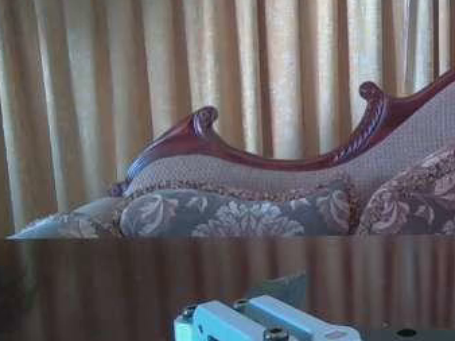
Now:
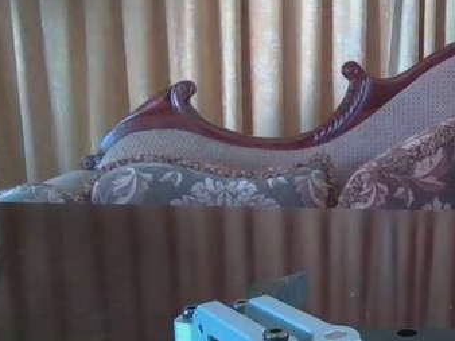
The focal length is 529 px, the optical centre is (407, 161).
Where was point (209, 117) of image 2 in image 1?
[231, 142]
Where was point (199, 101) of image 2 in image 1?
[221, 126]
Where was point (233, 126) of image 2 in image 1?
[254, 149]
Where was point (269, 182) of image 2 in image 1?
[292, 204]
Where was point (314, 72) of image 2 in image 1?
[332, 93]
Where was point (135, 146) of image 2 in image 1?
[160, 172]
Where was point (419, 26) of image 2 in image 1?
[433, 43]
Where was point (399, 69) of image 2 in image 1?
[415, 87]
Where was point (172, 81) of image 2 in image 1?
[195, 107]
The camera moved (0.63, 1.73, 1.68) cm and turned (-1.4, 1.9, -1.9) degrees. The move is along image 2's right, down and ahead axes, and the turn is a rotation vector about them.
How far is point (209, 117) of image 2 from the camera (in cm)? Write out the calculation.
Match in image 1: (231, 142)
Lens distortion: small
Corrected for the turn = (231, 142) rotated by (1.4, -1.9, 1.9) degrees = (212, 123)
Disparity in y = 123 - 117 = 6 px, too small to triangulate
Depth: about 229.2 cm
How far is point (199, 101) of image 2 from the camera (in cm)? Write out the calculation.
Match in image 1: (221, 126)
Lens distortion: small
Corrected for the turn = (221, 126) rotated by (1.4, -1.9, 1.9) degrees = (202, 106)
Disparity in y = 106 - 101 = 5 px, too small to triangulate
Depth: about 226.3 cm
